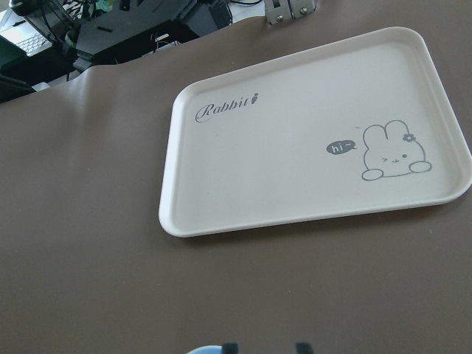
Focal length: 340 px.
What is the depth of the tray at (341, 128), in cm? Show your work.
Physical size ~ 31.1 cm
Edge pixels: (167, 148), (452, 111)
Apparent size = sqrt((452 - 167)**2 + (148 - 111)**2) = 287 px
Distance = focal length * physical size / apparent size = 340 * 31.1 / 287 = 36.8 cm
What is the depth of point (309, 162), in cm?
35.7
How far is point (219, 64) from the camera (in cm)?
48.7
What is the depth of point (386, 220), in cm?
30.2
